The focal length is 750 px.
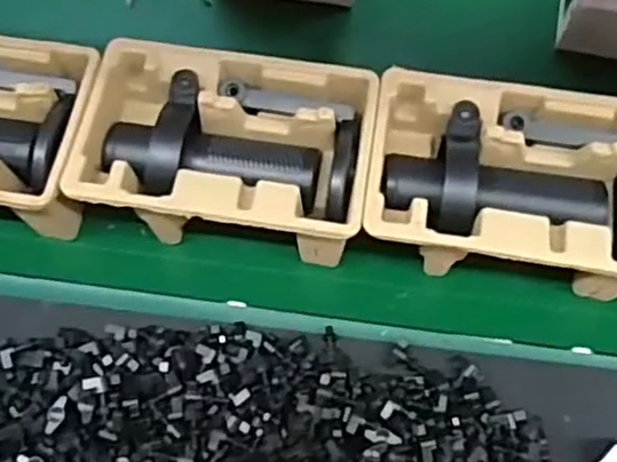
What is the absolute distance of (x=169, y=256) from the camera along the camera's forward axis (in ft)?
2.186

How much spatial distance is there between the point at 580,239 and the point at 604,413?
14.5 cm

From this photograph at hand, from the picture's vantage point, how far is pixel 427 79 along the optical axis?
1.955 feet

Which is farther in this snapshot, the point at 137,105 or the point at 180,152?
the point at 137,105

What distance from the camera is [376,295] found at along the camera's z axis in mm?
660

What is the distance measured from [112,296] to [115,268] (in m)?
0.038

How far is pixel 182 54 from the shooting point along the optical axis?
1.989 feet

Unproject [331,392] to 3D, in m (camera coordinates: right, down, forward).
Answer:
(0.017, 0.118, 0.580)

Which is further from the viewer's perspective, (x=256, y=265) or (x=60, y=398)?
(x=256, y=265)

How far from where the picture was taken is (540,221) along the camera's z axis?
0.555 m

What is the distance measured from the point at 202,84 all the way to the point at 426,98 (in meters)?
0.183

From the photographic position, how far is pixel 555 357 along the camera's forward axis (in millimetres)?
621

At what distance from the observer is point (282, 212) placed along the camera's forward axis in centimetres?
55.6

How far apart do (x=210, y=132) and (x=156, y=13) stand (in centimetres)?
22.5

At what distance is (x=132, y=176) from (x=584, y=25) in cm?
46.7

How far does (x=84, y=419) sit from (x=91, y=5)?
0.436m

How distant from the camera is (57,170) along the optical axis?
0.572 meters

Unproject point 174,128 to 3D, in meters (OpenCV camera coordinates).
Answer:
(-0.106, -0.083, 0.588)

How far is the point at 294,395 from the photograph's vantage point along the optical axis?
0.571m

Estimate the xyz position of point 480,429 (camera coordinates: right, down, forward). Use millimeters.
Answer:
(127, 144, 576)
